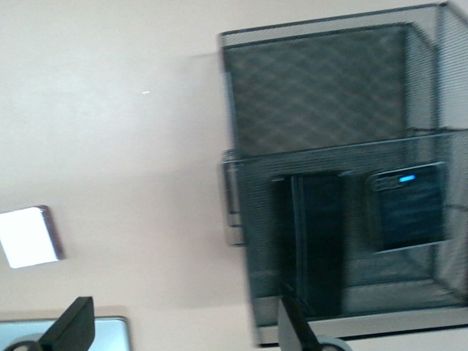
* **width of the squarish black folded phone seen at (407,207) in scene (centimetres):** 7.4
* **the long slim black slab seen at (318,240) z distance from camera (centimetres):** 33.4
